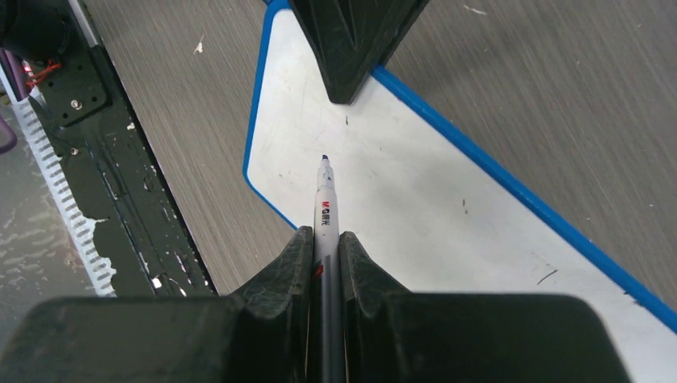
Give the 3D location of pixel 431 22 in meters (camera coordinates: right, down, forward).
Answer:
(0.099, -0.177, 0.351)

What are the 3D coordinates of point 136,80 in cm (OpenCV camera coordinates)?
(-22.4, -13.1, 38.8)

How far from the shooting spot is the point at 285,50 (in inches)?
7.98

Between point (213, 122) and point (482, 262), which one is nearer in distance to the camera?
point (482, 262)

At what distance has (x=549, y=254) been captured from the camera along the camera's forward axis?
0.175 metres

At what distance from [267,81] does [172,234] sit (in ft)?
0.784

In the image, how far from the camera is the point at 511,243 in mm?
185

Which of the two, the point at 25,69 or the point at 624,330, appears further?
the point at 25,69

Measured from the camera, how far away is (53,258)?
39.7cm

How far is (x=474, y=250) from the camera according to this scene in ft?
0.670

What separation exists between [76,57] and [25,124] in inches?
4.00

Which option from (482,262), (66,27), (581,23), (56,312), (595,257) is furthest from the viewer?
(66,27)

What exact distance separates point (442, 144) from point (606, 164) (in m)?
0.263

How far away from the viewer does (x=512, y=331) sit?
3.3 centimetres

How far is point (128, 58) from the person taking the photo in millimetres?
389

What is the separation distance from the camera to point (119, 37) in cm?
39.0

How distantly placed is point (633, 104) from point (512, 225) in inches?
10.55

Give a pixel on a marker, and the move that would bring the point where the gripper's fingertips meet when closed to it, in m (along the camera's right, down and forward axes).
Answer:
[325, 210], offset (-0.001, -0.012, -0.008)
